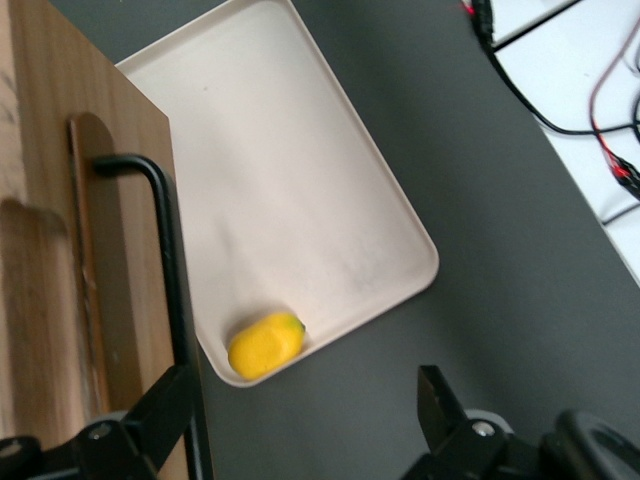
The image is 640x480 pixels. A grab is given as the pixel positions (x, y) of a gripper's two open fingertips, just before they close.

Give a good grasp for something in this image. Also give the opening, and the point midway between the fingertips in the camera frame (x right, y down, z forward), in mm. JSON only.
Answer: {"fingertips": [[252, 311], [285, 370]], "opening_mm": 71, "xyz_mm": [-58, 106, 405]}

